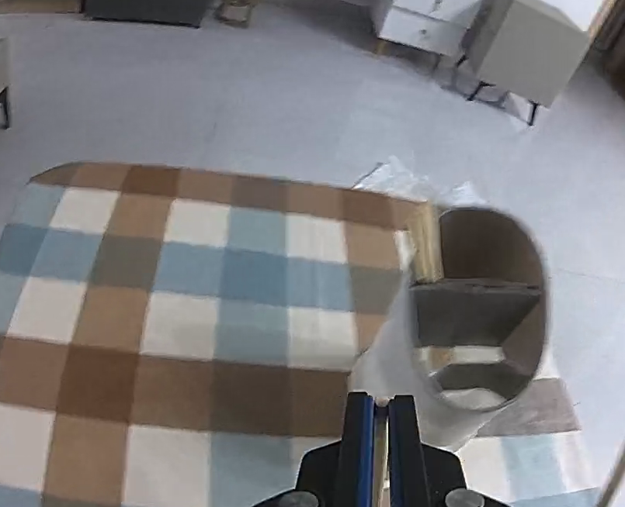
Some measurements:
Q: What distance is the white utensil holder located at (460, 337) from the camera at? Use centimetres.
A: 33.1 centimetres
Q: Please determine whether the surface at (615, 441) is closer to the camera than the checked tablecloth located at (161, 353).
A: nope
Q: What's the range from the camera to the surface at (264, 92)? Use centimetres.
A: 142.8 centimetres
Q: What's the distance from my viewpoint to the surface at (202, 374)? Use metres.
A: 0.371 metres
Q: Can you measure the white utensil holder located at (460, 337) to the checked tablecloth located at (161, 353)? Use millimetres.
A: 237 millimetres
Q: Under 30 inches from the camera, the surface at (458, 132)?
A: nope
